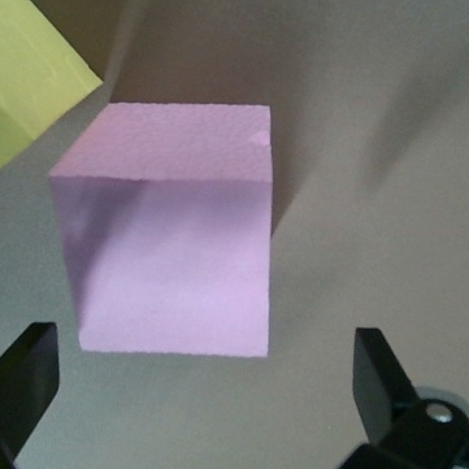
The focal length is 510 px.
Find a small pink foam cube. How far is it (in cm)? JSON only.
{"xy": [170, 229], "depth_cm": 13.3}
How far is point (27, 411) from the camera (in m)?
0.129
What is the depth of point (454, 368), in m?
0.235
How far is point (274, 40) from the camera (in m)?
0.175
